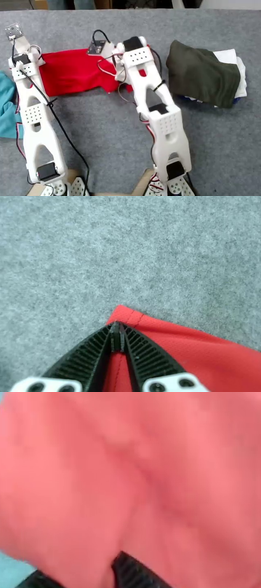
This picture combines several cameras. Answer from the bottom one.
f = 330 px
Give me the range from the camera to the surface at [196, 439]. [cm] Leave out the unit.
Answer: 15.2
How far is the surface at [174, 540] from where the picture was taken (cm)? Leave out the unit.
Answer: 16.5
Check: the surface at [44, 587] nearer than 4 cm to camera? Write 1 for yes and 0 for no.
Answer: 0
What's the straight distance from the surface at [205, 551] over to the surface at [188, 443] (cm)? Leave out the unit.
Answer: 5.6
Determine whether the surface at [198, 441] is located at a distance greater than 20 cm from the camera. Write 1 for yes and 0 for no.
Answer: 0
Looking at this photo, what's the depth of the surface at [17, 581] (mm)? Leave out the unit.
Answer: 174
